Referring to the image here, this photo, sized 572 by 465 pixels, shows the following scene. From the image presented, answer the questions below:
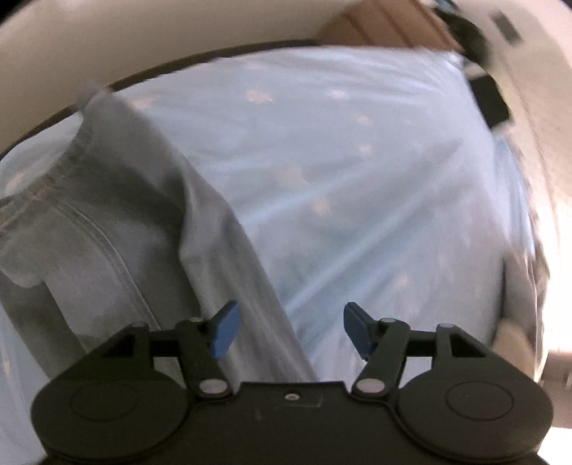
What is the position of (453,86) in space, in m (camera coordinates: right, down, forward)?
(0.488, -0.479, 0.587)

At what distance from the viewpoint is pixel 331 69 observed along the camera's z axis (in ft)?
1.181

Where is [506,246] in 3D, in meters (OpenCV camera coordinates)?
(0.666, -0.001, 0.631)

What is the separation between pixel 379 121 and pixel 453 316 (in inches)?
15.74

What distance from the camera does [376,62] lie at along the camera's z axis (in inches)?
16.51

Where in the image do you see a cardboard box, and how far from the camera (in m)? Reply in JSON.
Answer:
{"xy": [386, 25], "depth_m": 0.710}

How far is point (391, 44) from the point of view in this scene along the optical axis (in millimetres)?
756

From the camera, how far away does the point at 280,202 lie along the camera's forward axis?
0.299 metres

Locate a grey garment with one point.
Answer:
(107, 222)

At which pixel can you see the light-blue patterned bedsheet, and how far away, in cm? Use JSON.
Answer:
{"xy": [340, 161], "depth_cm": 34.7}

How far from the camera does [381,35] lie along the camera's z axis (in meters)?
0.754

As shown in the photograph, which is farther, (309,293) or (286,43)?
(286,43)

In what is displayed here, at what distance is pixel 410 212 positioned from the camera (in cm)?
40.8

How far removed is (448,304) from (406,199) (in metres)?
0.228

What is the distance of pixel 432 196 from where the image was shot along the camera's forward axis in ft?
1.458

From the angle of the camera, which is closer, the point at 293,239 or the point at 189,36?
the point at 293,239

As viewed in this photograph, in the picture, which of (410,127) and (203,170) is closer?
(203,170)

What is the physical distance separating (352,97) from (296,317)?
338 millimetres

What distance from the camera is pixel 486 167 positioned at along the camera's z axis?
2.004 feet

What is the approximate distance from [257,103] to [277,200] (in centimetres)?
12.8
